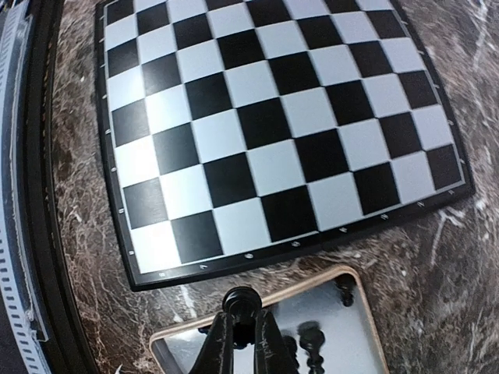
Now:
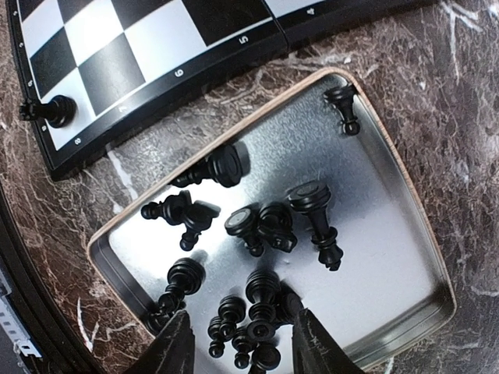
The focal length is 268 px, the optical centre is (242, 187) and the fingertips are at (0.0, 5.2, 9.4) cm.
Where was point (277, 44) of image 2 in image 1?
[315, 249]
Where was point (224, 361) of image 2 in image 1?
out of view
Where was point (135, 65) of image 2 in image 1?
[217, 238]
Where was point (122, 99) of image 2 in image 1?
[204, 260]
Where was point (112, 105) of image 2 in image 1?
[195, 261]
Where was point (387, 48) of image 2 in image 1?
[386, 247]
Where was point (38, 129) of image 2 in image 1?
[125, 250]
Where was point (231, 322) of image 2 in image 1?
out of view
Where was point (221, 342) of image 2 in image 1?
out of view
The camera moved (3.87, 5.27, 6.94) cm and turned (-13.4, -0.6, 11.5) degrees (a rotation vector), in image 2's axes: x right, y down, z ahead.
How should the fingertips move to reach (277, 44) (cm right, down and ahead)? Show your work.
Same point in image 1: (315, 249)
Lens distortion: too large to triangulate
Depth by eye ≈ 10.3 cm
Right of the camera ≈ 1.5 cm
Down from the camera ≈ -6.2 cm
From the fingertips = (right, down, depth) - fingertips = (1.5, -6.2, 10.3) - (0.0, 5.2, 9.4) = (1.5, -11.4, 0.9) cm
If I closed now, would that point be between the fingertips? no
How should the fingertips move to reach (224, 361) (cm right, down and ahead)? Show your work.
Same point in image 1: out of view, so can't triangulate
Depth by eye ≈ 15.3 cm
Right of the camera ≈ -1.2 cm
Down from the camera ≈ 11.6 cm
From the fingertips = (right, down, depth) - fingertips = (-1.2, 11.6, 15.3) - (0.0, 5.2, 9.4) = (-1.2, 6.4, 5.9) cm
If I closed now, would that point be between the fingertips? no
